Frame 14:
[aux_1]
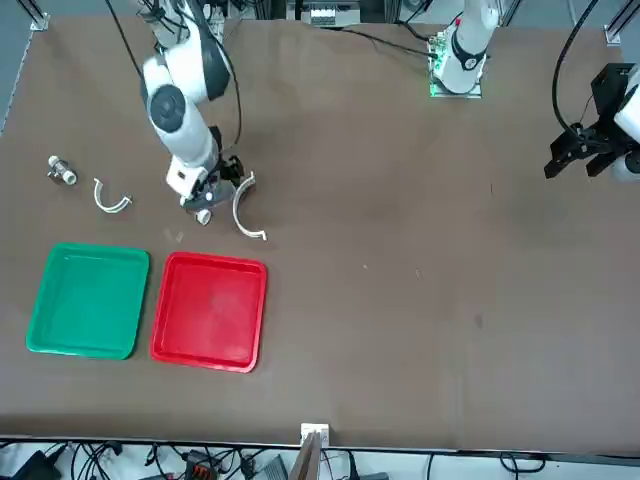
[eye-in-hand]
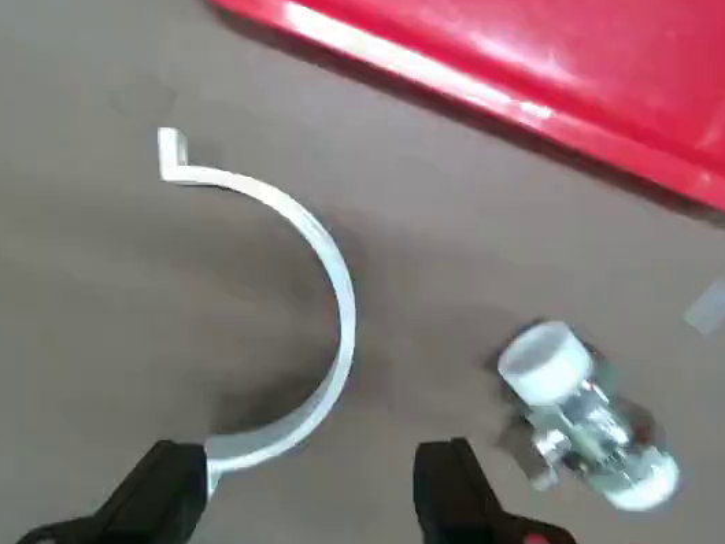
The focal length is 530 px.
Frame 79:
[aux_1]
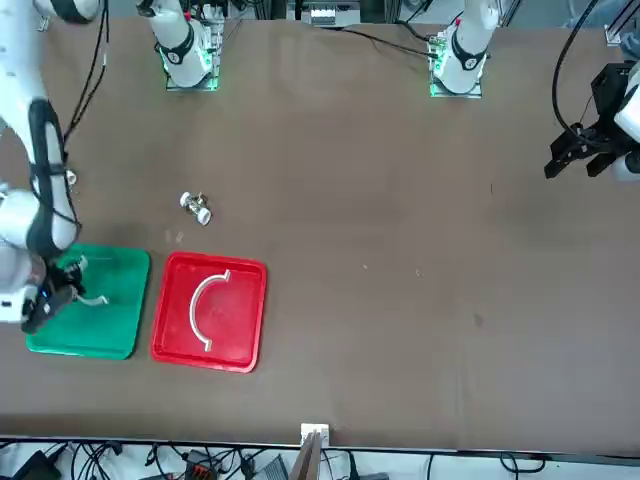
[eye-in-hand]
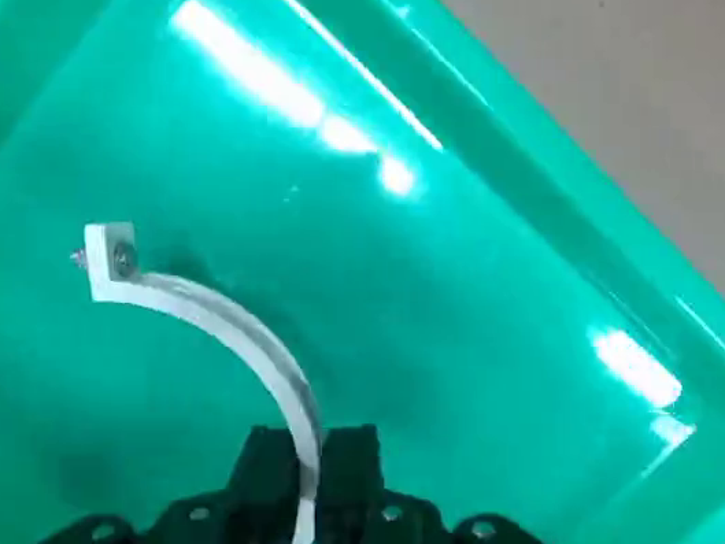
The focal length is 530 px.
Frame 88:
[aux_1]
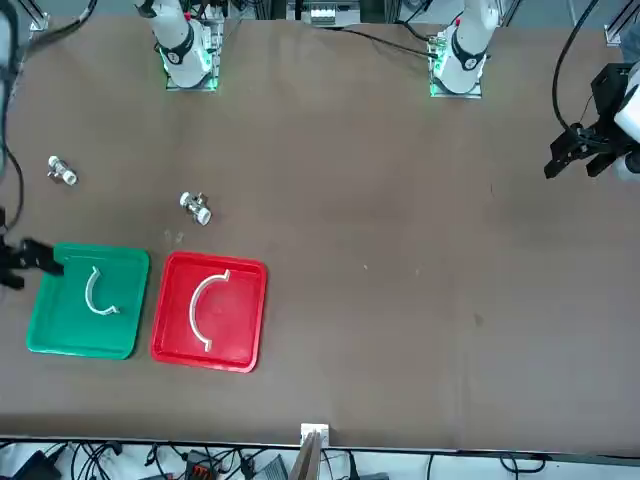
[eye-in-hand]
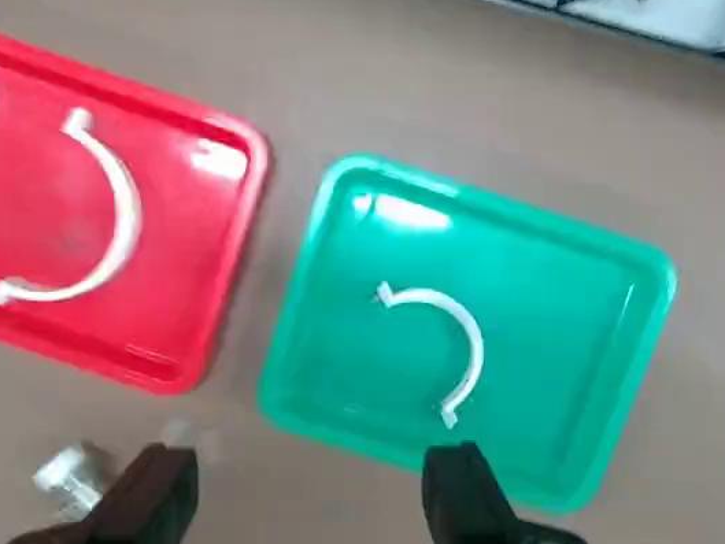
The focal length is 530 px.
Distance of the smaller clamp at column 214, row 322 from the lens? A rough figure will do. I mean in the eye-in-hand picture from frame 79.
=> Approximately 0.13 m.
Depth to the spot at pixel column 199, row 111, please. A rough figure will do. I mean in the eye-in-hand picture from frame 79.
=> Approximately 0.19 m.
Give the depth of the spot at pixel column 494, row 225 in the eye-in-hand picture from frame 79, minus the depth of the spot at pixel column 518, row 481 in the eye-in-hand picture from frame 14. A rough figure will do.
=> -0.11 m.
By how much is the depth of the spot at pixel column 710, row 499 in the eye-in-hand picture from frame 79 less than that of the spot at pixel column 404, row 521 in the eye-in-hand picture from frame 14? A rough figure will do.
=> 0.11 m.
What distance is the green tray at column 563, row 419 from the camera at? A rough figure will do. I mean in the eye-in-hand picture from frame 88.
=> Approximately 0.52 m.
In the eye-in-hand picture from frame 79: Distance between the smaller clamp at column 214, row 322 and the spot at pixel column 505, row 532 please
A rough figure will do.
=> Approximately 0.08 m.
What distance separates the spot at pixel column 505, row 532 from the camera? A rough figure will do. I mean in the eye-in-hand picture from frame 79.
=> Approximately 0.10 m.
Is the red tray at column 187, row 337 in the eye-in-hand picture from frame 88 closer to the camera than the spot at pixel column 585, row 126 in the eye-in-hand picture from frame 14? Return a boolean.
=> False
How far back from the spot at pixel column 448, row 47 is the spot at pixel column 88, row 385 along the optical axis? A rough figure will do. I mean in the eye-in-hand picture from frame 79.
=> Approximately 0.04 m.
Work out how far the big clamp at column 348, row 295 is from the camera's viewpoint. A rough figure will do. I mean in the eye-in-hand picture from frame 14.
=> Approximately 0.28 m.
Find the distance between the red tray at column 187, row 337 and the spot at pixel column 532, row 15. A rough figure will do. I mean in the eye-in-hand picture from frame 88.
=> Approximately 0.43 m.
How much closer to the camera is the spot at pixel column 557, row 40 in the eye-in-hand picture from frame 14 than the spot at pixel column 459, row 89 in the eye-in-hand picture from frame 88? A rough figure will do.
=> 0.23 m.
